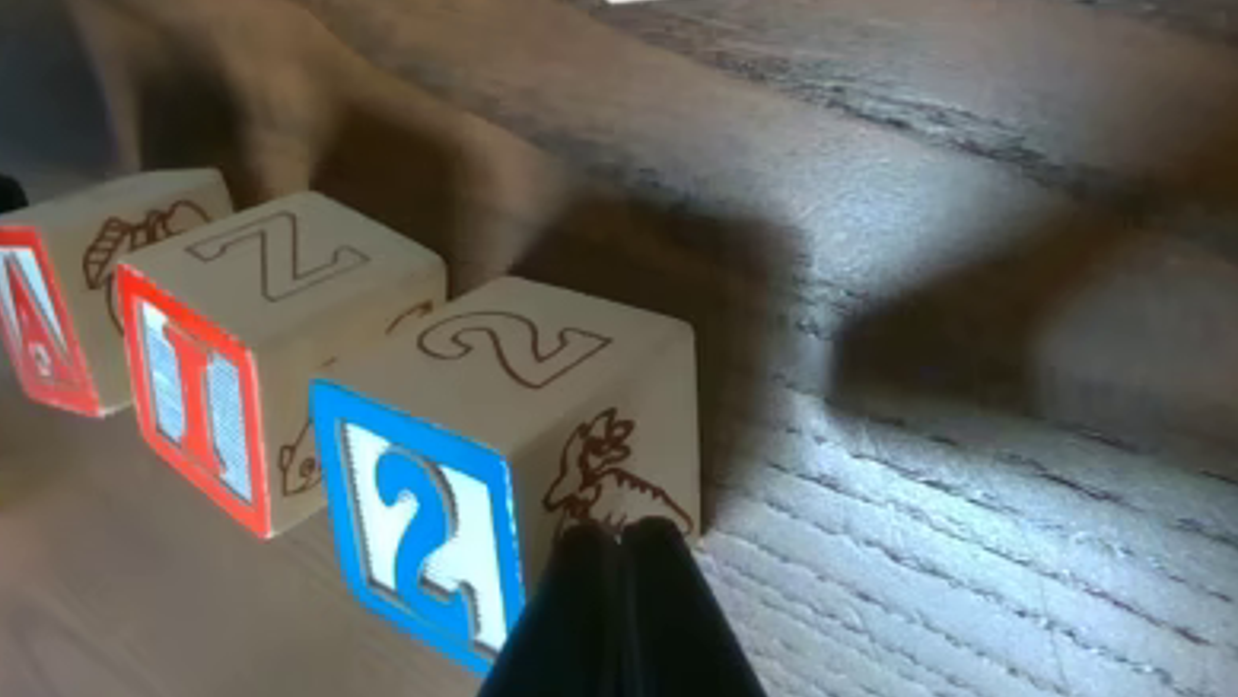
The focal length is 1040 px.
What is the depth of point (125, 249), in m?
0.149
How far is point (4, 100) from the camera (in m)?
0.207
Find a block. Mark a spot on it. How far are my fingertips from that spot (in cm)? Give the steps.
Where the fingertips would meet: pixel (602, 601), depth ≈ 9.5 cm
Block: pixel (510, 418), depth ≈ 9.6 cm
Forward = object depth - fingertip depth = 9.6 - 9.5 = 0.1 cm
Right of the fingertips ≈ -0.9 cm
Down from the fingertips ≈ -1.7 cm
Distance = sqrt(forward^2 + right^2 + down^2) = sqrt(0.1^2 + (-0.9)^2 + (-1.7)^2) = 1.9 cm
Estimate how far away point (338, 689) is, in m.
0.200
